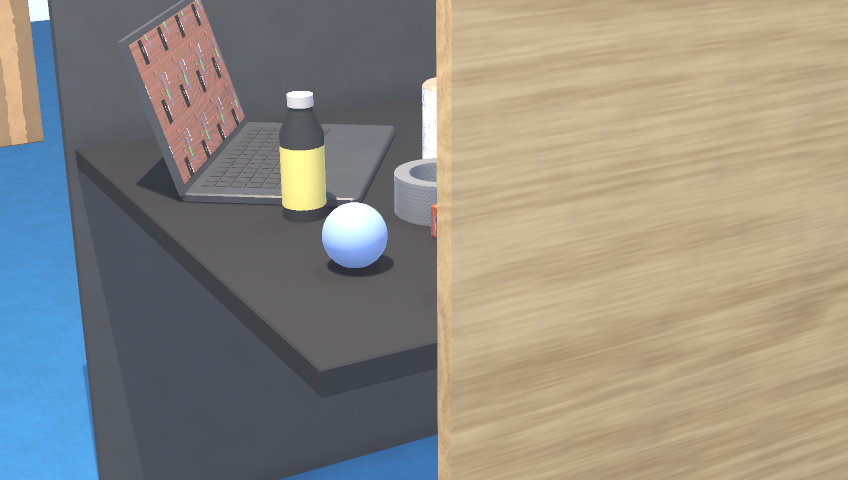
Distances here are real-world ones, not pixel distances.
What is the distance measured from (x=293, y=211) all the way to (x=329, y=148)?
255 mm

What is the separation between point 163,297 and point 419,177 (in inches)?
21.99

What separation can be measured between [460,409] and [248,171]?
797mm

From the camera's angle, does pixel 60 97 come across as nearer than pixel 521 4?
No

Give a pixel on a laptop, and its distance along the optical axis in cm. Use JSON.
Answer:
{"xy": [219, 123], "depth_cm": 178.3}

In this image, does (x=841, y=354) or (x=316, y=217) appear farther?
(x=316, y=217)

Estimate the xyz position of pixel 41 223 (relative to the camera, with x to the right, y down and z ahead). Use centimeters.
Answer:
(-95.6, -4.1, 332.4)

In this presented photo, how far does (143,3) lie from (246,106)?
0.216m

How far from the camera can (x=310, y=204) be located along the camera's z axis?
153.4 cm

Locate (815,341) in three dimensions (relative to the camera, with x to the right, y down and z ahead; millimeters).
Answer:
(330, 86, 1121)

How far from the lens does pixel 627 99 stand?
37.02 inches

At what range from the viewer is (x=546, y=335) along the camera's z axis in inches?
38.23

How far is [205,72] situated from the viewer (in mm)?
1782

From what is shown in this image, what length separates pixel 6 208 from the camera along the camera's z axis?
343.2 centimetres

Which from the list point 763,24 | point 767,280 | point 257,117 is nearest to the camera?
point 763,24

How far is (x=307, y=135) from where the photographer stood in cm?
150.5

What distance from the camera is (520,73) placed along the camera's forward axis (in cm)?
88.8

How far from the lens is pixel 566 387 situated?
0.997m
